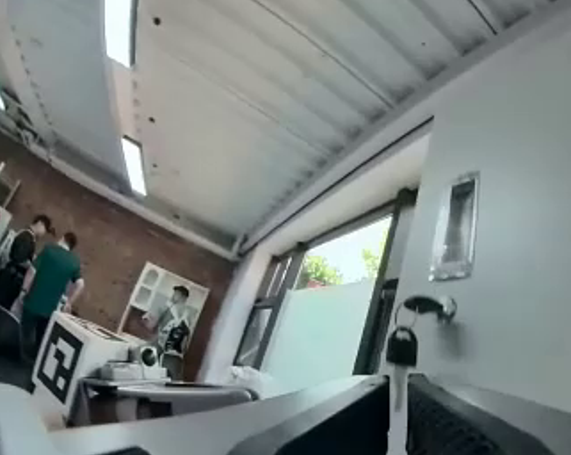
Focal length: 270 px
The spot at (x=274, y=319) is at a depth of 2.88 metres.
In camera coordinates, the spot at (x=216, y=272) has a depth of 4.53 metres.
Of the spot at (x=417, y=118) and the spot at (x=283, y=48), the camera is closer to the spot at (x=417, y=118).
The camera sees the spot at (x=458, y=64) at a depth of 1.01 metres.
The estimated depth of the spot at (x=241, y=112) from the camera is 2.15 metres.
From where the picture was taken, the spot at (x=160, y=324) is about 4.02 metres away.
